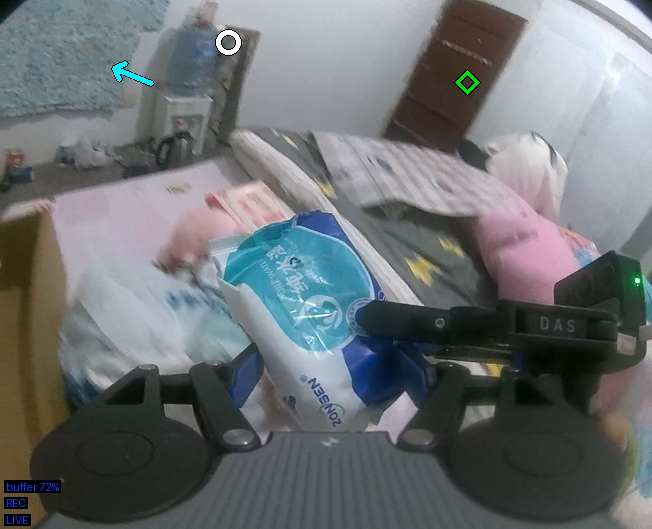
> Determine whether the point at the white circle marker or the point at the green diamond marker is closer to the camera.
The point at the white circle marker
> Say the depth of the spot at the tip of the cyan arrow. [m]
1.00 metres
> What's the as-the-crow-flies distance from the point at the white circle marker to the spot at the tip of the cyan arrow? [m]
0.63 metres
